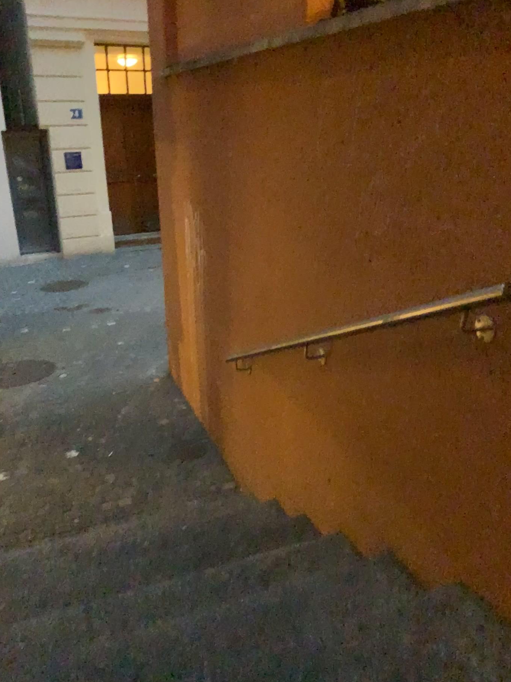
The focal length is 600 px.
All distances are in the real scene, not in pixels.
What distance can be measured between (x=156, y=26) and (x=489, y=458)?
4.02m

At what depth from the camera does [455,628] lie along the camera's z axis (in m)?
1.58

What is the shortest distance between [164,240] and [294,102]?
2.48m

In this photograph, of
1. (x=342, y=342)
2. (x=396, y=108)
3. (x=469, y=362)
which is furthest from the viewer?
(x=342, y=342)

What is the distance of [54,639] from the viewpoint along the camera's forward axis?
75.6 inches

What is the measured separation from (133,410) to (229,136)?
2.48 metres

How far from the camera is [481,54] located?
139cm

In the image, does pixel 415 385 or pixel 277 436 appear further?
pixel 277 436

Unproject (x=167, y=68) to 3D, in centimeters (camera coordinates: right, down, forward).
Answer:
(-62, -191, 414)

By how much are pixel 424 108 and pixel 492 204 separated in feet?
1.20

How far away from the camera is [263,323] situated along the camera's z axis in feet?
9.77

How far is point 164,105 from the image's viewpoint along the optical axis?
4.31m

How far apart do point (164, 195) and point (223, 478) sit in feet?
7.06

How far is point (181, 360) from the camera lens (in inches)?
192

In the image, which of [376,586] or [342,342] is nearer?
[376,586]

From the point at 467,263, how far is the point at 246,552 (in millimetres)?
1579

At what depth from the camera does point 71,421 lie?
181 inches

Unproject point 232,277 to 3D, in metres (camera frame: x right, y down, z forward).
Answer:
(-0.13, -0.35, 3.34)

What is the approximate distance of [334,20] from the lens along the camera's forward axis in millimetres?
1897

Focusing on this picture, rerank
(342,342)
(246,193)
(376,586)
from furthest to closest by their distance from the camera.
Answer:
(246,193) → (342,342) → (376,586)

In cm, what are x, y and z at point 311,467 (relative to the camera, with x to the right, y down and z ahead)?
(25, 56, 265)

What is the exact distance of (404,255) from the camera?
70.5 inches
